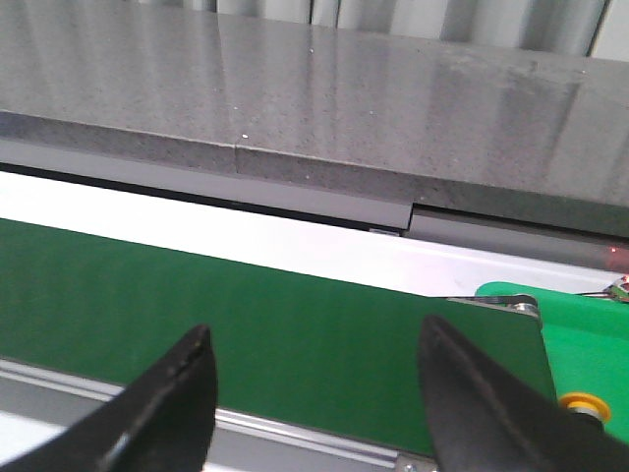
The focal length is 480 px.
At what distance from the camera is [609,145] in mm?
666

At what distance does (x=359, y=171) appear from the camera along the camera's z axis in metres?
0.572

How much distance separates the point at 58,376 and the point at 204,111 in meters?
0.409

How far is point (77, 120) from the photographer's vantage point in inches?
23.88

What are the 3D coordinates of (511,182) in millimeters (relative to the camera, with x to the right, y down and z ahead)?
(230, -48, 559)

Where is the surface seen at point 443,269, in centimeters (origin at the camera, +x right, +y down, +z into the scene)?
(15.6, 5.3, 57.3)

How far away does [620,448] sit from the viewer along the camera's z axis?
0.209 ft

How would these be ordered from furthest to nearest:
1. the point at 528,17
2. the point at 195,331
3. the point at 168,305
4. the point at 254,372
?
1. the point at 528,17
2. the point at 168,305
3. the point at 254,372
4. the point at 195,331

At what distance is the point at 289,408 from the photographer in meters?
0.331

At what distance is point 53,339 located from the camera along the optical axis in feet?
1.196

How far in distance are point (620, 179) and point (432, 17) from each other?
641 millimetres

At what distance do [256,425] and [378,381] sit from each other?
0.305 ft

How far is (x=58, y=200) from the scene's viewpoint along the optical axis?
61.9 cm

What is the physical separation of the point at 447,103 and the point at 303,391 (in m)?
0.553

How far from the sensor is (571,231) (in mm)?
589

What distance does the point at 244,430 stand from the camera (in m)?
0.331

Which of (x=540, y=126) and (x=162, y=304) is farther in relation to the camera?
(x=540, y=126)

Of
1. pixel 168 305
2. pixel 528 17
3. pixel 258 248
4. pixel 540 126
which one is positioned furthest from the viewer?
pixel 528 17

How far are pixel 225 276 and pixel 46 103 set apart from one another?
1.294ft

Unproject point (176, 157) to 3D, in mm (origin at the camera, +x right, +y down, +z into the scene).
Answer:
(-169, -84, 607)

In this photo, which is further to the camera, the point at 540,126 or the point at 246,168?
the point at 540,126

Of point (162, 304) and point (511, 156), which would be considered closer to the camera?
point (162, 304)

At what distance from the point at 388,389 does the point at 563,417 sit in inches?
11.45
